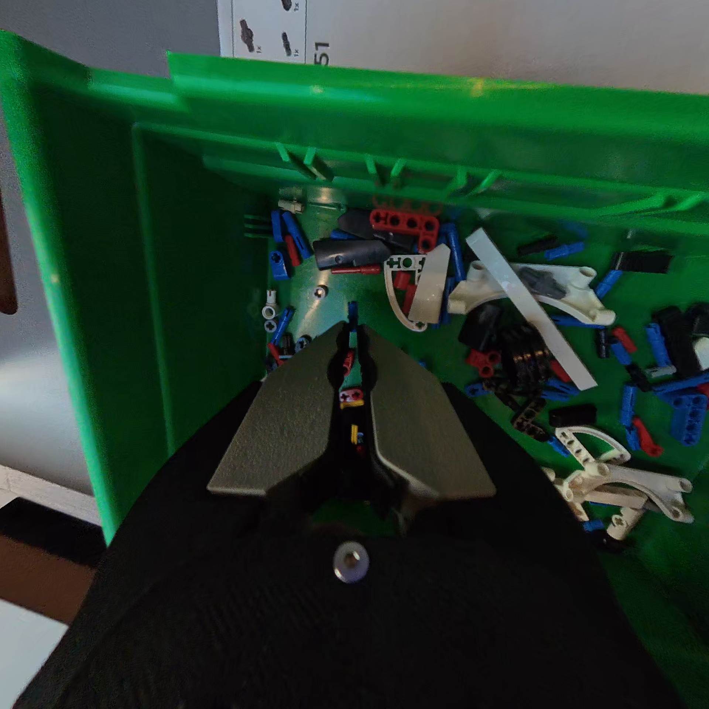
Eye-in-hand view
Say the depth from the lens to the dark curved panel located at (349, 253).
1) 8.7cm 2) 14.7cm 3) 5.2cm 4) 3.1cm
2
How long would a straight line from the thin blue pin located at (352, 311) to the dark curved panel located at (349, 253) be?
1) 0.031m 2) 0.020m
1
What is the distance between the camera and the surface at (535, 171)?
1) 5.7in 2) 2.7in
2
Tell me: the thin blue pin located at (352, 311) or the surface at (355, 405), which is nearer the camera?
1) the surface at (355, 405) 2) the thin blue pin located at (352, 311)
2
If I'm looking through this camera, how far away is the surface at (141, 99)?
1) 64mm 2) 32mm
1
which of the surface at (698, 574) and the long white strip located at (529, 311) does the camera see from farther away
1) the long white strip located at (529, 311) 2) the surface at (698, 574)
2
